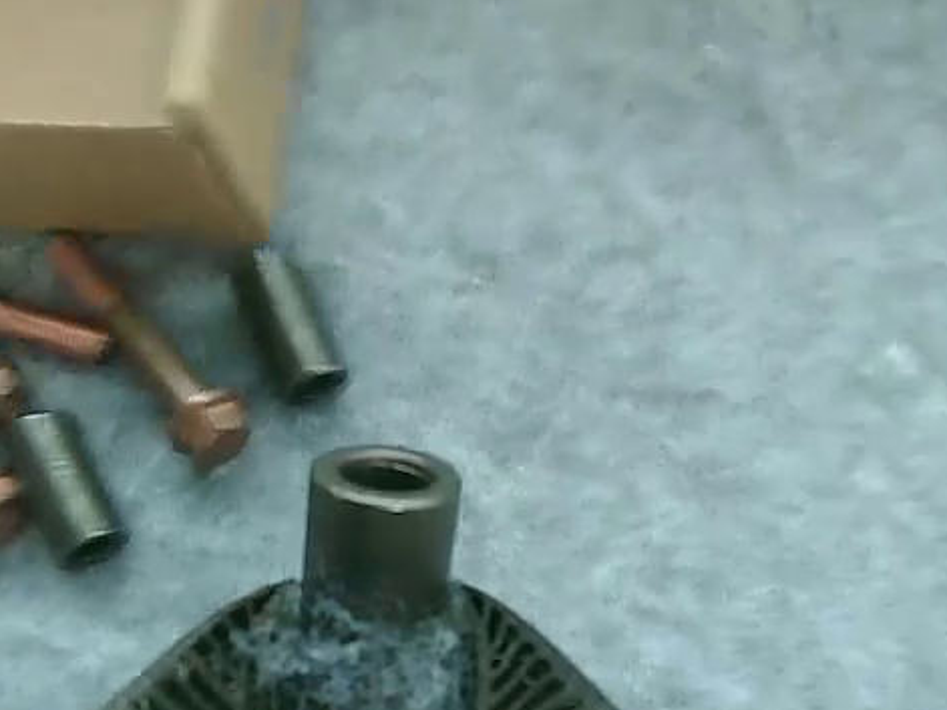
What's the grasp width for the dark sleeve? Report lengths in centimetres. -> 1.7
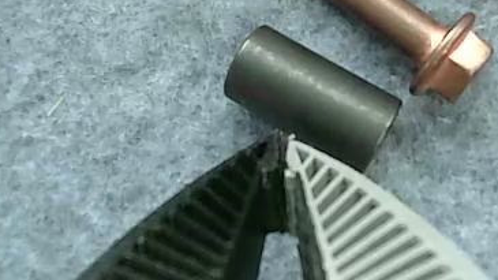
What's the grasp width for the black sleeve? Report lengths in centimetres. -> 1.7
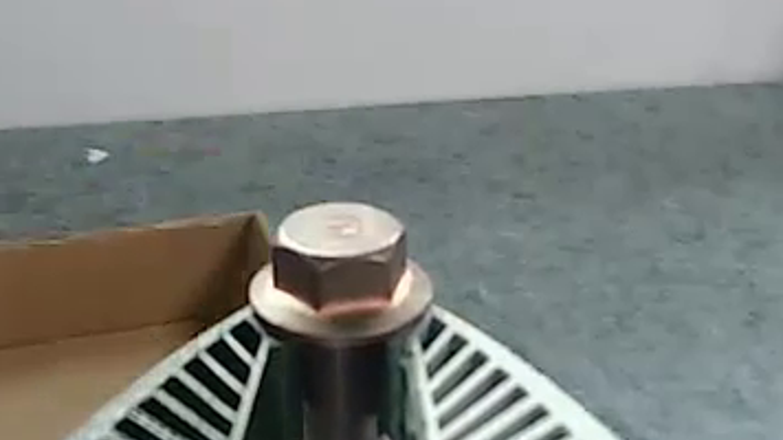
What's the grasp width for the bolt? Report lengths in centimetres. -> 1.5
